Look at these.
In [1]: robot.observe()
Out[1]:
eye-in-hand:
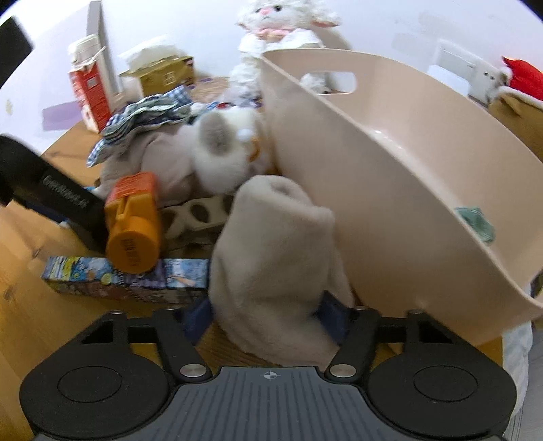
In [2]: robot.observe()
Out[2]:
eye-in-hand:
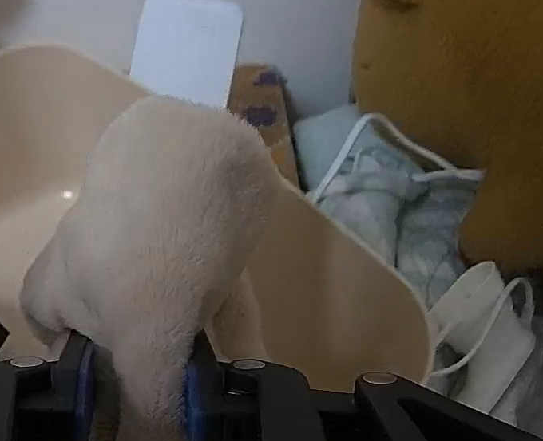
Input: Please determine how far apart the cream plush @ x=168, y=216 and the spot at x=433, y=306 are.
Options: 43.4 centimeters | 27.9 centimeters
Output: 27.9 centimeters
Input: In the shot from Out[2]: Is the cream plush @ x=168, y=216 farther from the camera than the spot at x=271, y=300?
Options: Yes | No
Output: No
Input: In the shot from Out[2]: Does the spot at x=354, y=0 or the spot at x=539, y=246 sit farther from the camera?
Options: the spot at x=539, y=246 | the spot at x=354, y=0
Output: the spot at x=354, y=0
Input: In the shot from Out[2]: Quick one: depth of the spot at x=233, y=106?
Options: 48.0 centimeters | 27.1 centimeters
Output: 48.0 centimeters
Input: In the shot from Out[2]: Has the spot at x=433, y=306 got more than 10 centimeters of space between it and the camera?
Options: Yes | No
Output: Yes
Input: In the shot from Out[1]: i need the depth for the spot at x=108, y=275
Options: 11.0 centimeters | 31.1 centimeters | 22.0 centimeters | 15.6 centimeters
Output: 15.6 centimeters
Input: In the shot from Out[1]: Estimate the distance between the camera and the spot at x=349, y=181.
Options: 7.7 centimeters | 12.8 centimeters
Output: 12.8 centimeters
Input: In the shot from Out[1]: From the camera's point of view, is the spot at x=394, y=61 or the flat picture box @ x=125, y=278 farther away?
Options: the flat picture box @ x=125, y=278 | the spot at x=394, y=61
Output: the spot at x=394, y=61
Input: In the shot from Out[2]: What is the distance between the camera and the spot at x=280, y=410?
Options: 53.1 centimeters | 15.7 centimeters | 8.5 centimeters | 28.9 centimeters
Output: 8.5 centimeters
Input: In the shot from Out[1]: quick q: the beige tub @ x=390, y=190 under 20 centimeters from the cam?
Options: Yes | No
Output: Yes
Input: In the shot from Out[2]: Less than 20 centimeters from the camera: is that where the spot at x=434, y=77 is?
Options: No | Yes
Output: No
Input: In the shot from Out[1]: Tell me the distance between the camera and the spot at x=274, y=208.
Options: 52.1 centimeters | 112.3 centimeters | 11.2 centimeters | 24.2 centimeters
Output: 11.2 centimeters
